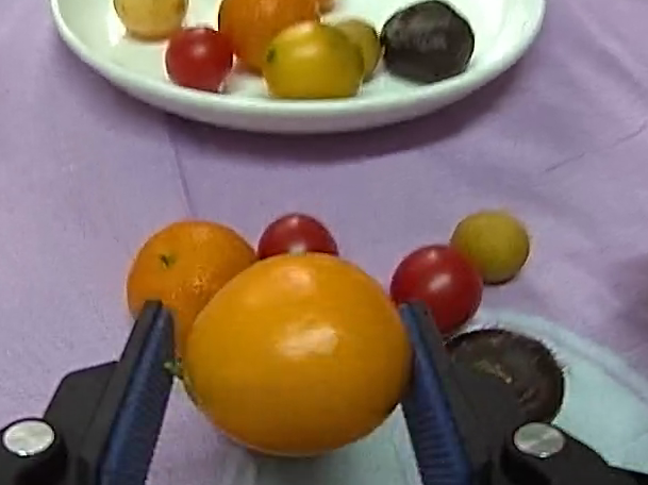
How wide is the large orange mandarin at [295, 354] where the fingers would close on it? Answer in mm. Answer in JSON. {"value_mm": 36}
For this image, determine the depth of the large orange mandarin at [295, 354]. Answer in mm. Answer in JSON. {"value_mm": 96}
